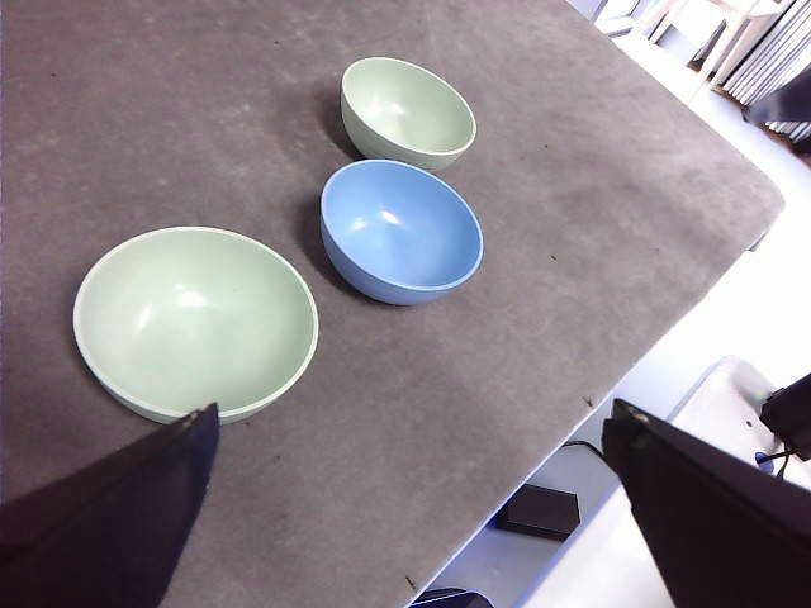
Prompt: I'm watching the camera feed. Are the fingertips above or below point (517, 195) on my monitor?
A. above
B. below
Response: B.

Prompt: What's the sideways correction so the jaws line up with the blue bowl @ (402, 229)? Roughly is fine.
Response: 11 mm left

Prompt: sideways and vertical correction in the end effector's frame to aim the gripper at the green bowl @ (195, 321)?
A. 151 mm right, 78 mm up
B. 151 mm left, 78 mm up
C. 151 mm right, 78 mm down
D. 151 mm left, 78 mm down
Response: D.

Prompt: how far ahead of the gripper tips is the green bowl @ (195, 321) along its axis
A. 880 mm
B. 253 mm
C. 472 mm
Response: B.

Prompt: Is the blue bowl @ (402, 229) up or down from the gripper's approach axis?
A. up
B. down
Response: B.

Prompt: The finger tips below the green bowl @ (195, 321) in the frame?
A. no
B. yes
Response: B.

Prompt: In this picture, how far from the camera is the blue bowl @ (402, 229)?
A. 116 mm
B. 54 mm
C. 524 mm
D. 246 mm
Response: C.

